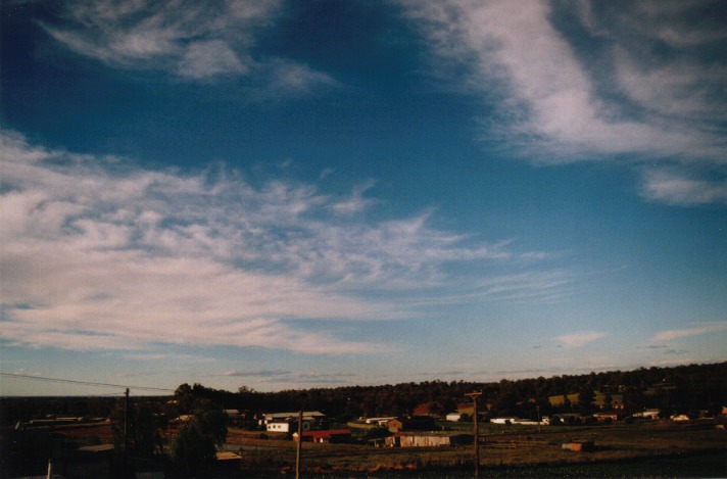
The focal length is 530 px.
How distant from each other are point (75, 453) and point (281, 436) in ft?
169

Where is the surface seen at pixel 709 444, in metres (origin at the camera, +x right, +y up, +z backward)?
(36.01, -21.39, -55.47)

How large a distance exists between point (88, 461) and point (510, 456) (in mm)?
38568

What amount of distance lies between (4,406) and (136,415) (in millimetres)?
17731

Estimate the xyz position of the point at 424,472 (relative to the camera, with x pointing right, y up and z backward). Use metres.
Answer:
(4.95, -18.96, -43.34)

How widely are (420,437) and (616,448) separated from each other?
22776mm

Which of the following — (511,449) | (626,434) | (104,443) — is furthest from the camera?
(626,434)

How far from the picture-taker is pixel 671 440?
59219mm

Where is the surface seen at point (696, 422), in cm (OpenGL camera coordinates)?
(4724, -2590, -7544)

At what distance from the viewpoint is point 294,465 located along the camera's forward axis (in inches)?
1828

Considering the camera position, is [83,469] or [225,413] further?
[225,413]

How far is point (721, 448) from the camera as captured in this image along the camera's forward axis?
172ft

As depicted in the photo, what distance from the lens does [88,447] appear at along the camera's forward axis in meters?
36.5

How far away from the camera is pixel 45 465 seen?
29641mm

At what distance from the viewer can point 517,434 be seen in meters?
75.0

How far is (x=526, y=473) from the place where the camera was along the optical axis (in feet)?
137

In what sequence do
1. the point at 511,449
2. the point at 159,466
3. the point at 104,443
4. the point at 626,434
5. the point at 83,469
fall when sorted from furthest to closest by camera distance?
the point at 626,434 → the point at 511,449 → the point at 104,443 → the point at 159,466 → the point at 83,469

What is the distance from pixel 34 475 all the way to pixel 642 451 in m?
50.8

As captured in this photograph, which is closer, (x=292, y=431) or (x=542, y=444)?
(x=542, y=444)

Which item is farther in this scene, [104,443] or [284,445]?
[284,445]

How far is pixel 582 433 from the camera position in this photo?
2825 inches

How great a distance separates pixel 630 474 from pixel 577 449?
54.0 ft

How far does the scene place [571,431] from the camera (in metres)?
75.2
